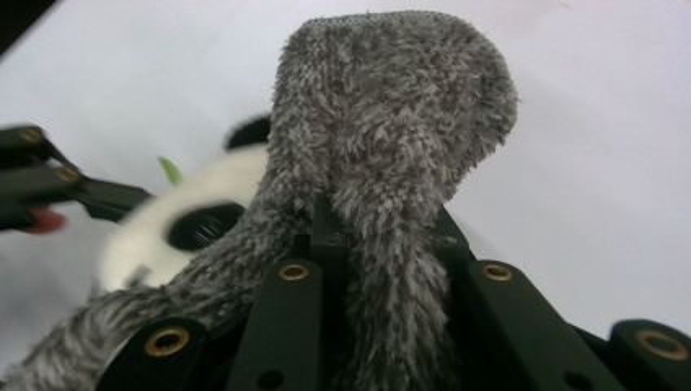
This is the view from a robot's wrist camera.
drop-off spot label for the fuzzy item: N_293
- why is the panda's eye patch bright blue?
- it isn't blue, the panda's eye patch is black.
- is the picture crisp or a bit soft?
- a bit soft and grainy
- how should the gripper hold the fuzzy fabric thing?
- pinch a fold firmly and lift slowly
- How far is pixel (281,370) from where the picture was taken? Give it in millimeters.
- The range from the camera to pixel (281,370) is 48 millimetres.
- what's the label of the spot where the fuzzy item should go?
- the fuzzy item should go to the spot labelled N_293.
- What's the distance to the grey cloth @ (391,123) from the camera position? Give it in millimeters.
- From where the picture was taken, the grey cloth @ (391,123) is about 89 millimetres away.
